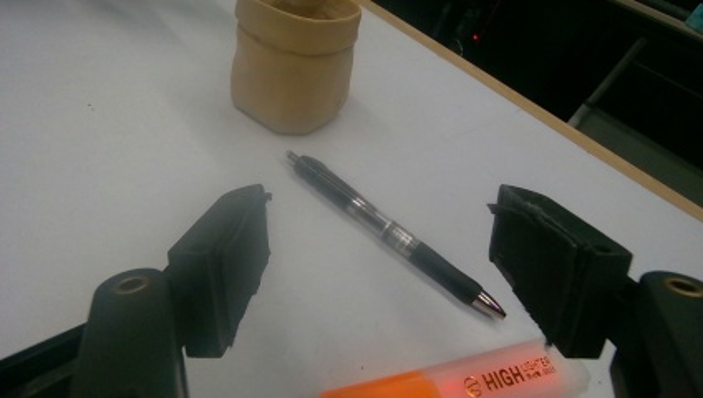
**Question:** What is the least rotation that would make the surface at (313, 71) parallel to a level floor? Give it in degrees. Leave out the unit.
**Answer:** 89

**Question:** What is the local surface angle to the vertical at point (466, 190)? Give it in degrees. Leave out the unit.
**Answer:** 90

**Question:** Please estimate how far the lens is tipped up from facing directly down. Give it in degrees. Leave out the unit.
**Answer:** 48

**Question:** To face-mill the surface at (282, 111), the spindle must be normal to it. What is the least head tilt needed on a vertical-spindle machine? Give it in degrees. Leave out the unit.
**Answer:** 89

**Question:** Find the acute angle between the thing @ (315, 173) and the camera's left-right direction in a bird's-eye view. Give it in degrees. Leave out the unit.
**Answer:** 39

